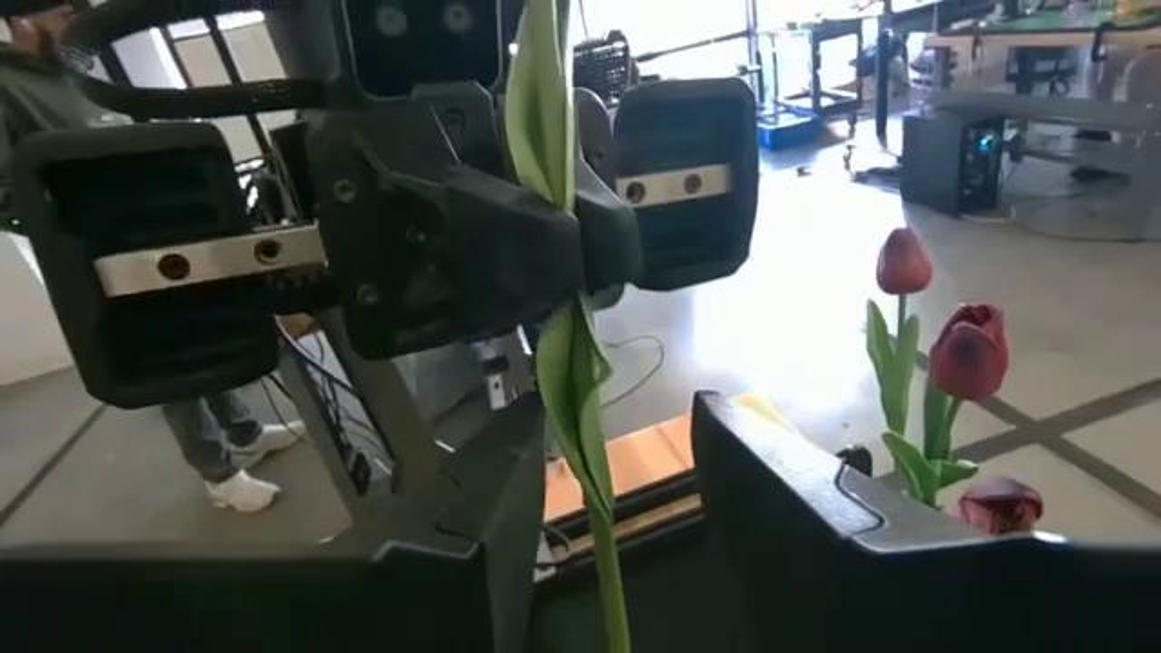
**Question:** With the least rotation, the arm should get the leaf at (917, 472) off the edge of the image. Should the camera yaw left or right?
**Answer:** left

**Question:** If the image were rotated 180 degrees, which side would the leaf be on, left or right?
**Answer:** left

